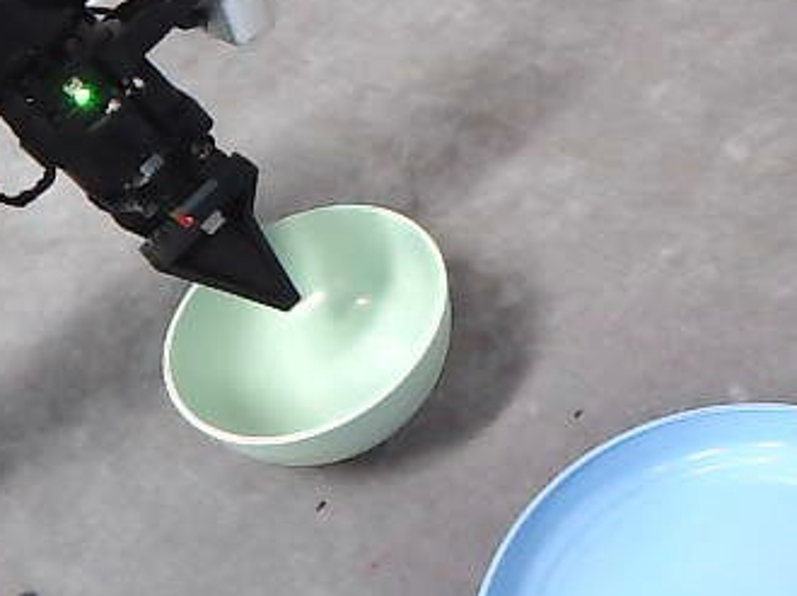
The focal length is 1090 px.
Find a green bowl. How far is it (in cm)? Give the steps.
Location: (315, 382)
Opposite edges: (207, 433), (433, 244)
Size in the image = √((433 - 207)² + (433 - 244)²) = 295 px
True size ≈ 13.5 cm
Depth = focal length × true size / size in the image = 1090 × 13.5 / 295 = 49.9 cm
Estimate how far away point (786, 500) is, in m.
0.42
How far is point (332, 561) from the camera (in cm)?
46.8
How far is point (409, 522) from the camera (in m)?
0.47
